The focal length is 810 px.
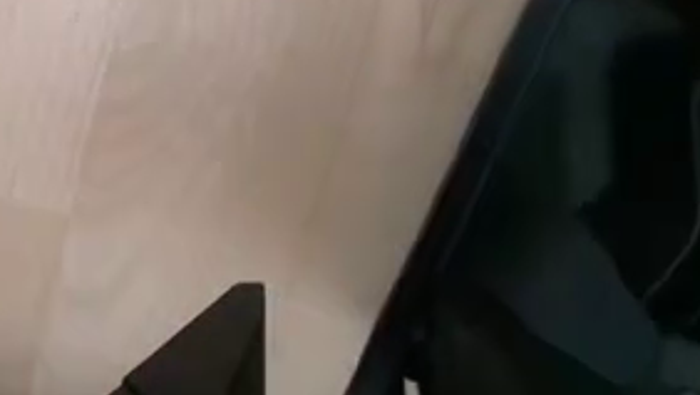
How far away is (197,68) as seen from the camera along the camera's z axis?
0.515ft

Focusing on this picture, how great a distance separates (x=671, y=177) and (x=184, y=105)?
9.6 centimetres

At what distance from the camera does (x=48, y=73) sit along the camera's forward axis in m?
0.153

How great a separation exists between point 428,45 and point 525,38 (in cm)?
5.2

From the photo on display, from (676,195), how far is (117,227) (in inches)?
4.32

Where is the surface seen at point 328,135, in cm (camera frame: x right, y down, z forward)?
(-0.5, -1.3, 16.4)

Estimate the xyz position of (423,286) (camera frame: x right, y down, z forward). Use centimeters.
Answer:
(1.0, 1.3, 12.0)

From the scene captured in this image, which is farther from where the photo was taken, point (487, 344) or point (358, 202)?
point (358, 202)

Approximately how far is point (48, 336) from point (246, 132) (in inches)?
2.41

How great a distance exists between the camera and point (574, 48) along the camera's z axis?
163 mm

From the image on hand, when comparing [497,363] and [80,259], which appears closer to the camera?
[497,363]

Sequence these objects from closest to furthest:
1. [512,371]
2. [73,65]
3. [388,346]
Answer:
[512,371] < [388,346] < [73,65]

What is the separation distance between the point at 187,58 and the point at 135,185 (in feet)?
0.092

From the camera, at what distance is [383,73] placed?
16.2 cm

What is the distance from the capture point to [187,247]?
6.53 inches

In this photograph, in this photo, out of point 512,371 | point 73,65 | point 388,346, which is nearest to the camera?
point 512,371

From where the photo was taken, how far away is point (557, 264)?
154 mm

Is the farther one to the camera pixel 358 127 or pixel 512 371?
pixel 358 127

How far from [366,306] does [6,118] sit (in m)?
0.084

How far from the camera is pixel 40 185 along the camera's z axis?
159 mm

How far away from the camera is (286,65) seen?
159mm

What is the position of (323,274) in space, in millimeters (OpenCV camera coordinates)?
(-6, 16, 171)

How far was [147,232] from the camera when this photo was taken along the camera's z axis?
16.4 cm
